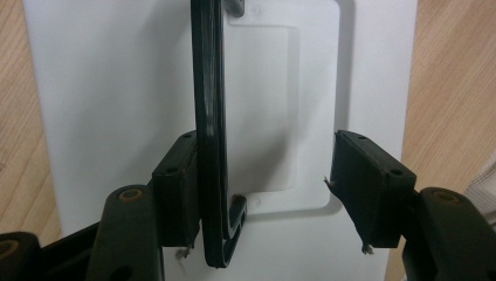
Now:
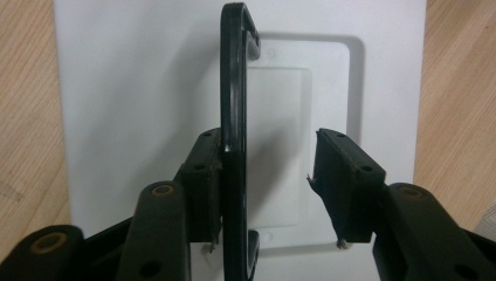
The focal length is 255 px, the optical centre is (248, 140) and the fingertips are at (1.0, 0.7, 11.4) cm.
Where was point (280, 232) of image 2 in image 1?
[268, 197]
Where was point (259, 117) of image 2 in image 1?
[243, 81]
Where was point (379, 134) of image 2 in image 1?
[369, 96]
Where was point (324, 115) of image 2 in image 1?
[313, 78]
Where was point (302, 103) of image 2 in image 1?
[289, 65]
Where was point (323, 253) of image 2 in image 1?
[315, 218]
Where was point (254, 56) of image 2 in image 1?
[238, 13]
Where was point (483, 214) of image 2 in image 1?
[471, 180]
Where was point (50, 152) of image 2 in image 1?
[30, 120]
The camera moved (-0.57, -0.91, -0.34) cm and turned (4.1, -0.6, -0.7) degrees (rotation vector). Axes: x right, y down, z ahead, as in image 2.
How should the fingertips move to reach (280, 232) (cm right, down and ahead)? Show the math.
Match in image 1: (268, 197)
Lens distortion: small
Corrected for the turn = (268, 197) rotated by (-4.1, 0.6, 0.7) degrees = (270, 217)
Disparity in y = 217 - 232 = -15 px
Pixels from centre = 217 - 140 = 77 px
Depth = (focal length · move down - pixels from centre · move ahead) / disparity = (255 · (-0.91) - 77 · (-0.34)) / (-15) = (-232.05 - (-26.18)) / (-15) = -205.87 / (-15) = 13.7 cm
Right of the camera = (x - centre x) · depth / focal length = (280 - 248) · 13.7 / 255 = 1.7 cm
Down from the camera = (y - centre y) · depth / focal length = (232 - 140) · 13.7 / 255 = 4.9 cm
From the fingertips = (right, down, depth) - fingertips = (1.7, 4.9, 13.7) - (1.0, 0.7, 11.4) = (0.7, 4.2, 2.3) cm
Would the fingertips close on that exact spot? no
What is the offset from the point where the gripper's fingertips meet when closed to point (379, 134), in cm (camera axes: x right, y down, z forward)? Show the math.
Match in image 1: (369, 96)
Lens distortion: small
Corrected for the turn = (369, 96) rotated by (-4.1, 0.6, 0.7) degrees = (372, 116)
Disparity in y = 116 - 134 = -18 px
Pixels from centre = 116 - 140 = -24 px
Depth = (focal length · move down - pixels from centre · move ahead) / disparity = (255 · (-0.91) - (-24) · (-0.34)) / (-18) = (-232.05 - 8.16) / (-18) = -240.21 / (-18) = 13.3 cm
Right of the camera = (x - centre x) · depth / focal length = (379 - 248) · 13.3 / 255 = 6.8 cm
Down from the camera = (y - centre y) · depth / focal length = (134 - 140) · 13.3 / 255 = -0.3 cm
From the fingertips = (right, down, depth) - fingertips = (6.8, -0.3, 13.3) - (1.0, 0.7, 11.4) = (5.8, -1.0, 1.9) cm
Would the fingertips close on that exact spot? no
